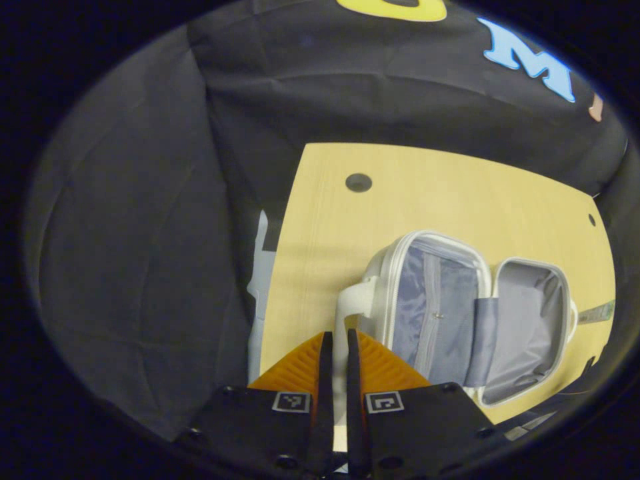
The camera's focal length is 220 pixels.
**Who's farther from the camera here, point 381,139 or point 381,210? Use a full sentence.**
Ranking point 381,139 and point 381,210 by depth, the farther comes out as point 381,139.

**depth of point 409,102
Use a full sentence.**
The distance from the camera to point 409,102 comes out to 47.5 centimeters.

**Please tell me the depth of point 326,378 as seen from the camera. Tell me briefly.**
The depth of point 326,378 is 7.8 centimeters.

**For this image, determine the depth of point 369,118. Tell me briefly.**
Along the camera's viewing axis, point 369,118 is 57.7 centimeters out.

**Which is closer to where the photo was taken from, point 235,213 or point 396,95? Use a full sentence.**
Between point 235,213 and point 396,95, the one more in the foreground is point 396,95.

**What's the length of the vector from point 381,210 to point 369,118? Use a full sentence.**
The direct distance between point 381,210 and point 369,118 works out to 50.9 centimeters.

